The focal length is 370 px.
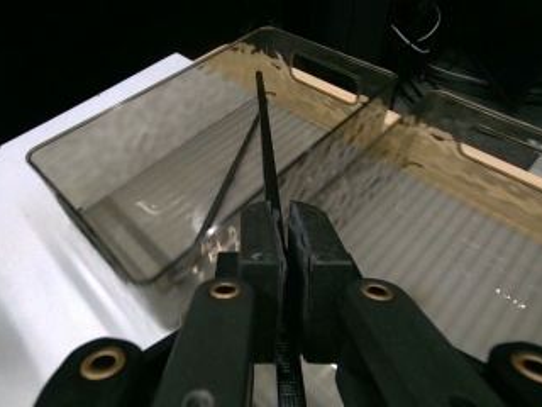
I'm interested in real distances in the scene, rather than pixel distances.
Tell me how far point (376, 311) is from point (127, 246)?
27.1cm

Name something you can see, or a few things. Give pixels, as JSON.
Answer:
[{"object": "thin black chopstick", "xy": [268, 143]}]

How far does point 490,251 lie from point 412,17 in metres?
1.42

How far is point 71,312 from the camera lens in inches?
10.30

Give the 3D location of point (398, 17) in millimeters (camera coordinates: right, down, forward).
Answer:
(474, -693, 1409)

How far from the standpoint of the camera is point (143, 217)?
0.32 m

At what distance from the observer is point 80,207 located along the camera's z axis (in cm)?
31.8

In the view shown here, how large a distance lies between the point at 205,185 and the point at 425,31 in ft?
4.66

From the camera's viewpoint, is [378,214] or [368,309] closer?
[368,309]

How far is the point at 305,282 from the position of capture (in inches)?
3.00

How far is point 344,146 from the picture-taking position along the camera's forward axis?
0.982 feet

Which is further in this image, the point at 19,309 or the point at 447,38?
the point at 447,38

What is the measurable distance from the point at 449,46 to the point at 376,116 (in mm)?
1564

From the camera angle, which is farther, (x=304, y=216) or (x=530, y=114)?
(x=530, y=114)

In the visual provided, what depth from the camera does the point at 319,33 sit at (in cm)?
132.1

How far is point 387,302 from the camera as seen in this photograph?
0.07 m

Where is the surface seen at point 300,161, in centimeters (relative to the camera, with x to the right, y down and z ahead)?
(2.0, -2.8, 25.4)

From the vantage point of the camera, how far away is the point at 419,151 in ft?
1.09
